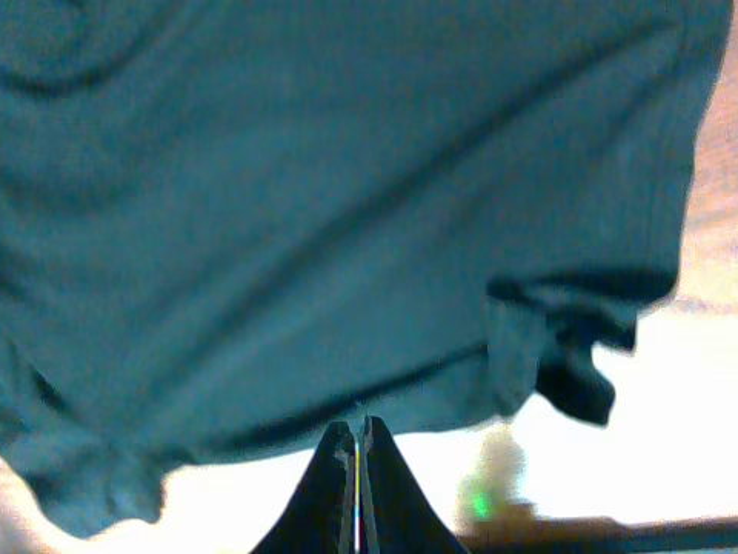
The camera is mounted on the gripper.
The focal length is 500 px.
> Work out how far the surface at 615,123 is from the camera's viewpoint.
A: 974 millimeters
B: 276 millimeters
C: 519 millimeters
B: 276 millimeters
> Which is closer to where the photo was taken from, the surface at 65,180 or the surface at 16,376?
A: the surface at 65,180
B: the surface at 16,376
A: the surface at 65,180
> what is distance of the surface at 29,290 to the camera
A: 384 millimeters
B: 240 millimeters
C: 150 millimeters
A: 384 millimeters
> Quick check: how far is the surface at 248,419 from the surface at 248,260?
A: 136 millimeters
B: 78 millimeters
A: 136 millimeters
